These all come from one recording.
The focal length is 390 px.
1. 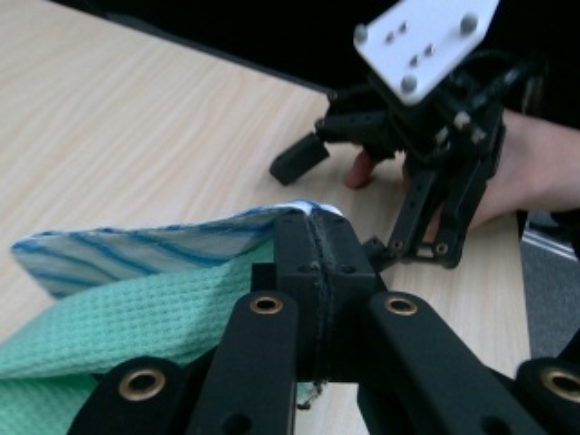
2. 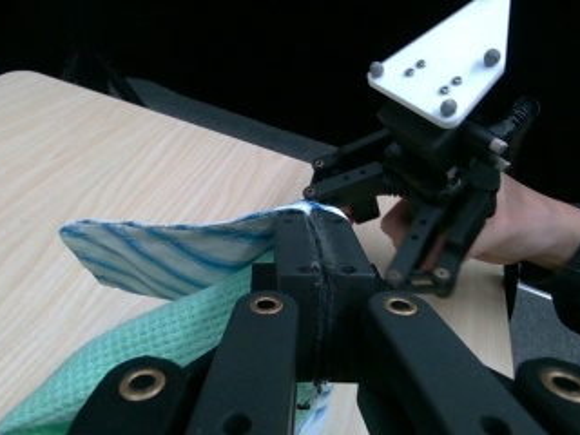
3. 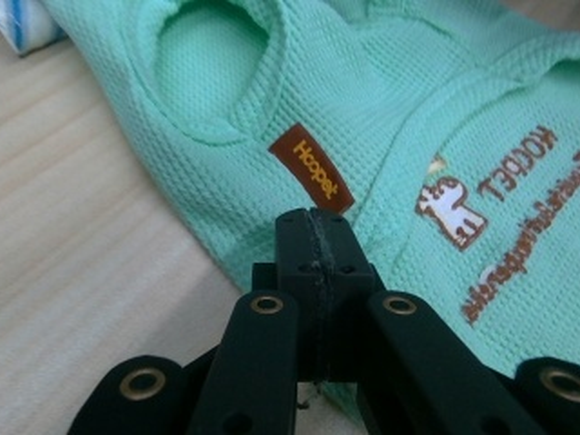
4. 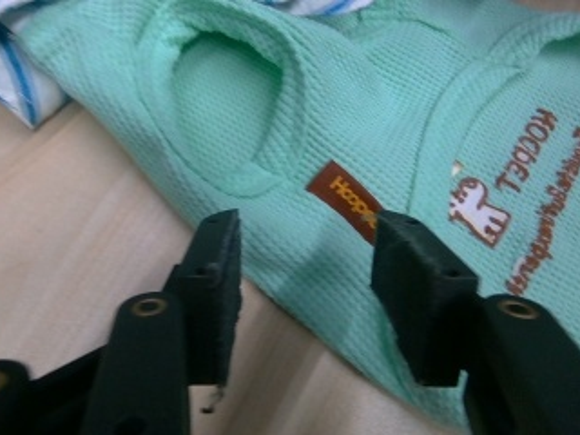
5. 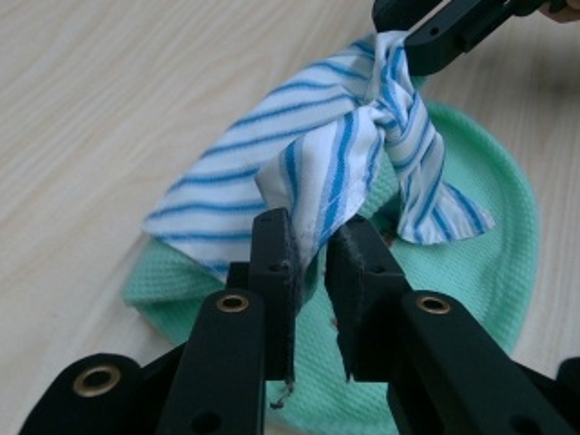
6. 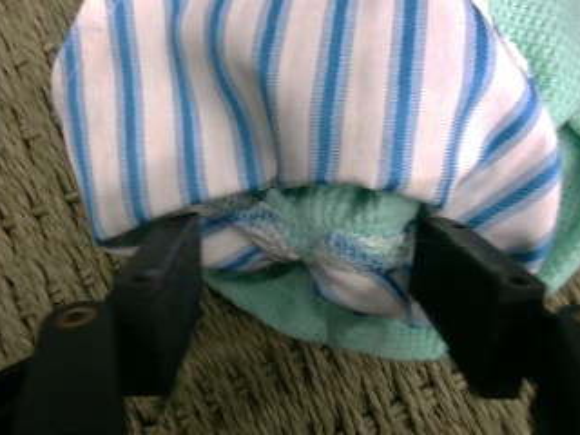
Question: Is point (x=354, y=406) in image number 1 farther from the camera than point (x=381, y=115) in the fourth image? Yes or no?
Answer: yes

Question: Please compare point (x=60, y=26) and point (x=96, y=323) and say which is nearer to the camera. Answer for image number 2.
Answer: point (x=96, y=323)

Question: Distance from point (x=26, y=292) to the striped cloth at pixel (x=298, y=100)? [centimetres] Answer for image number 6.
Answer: 10.8

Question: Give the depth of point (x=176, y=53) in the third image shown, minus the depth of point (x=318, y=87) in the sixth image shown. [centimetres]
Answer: 7.0

